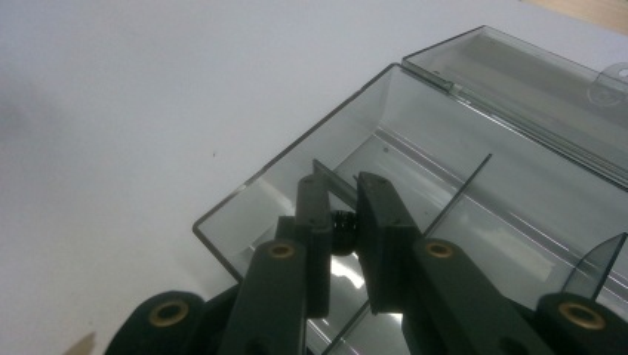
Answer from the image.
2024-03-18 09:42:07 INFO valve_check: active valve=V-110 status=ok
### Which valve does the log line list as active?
The log line lists V-110 as the active valve.

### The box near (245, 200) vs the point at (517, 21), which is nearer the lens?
The box near (245, 200).

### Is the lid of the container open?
Yes, the lid is open.

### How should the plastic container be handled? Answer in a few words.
Gently, without squeezing its thin walls.

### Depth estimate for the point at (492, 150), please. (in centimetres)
Roughly 18.2 centimeters.

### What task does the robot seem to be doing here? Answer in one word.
Grasping

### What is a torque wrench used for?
A torque wrench is used to tighten bolts or nuts to a set torque.

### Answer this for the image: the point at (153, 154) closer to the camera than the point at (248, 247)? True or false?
False.

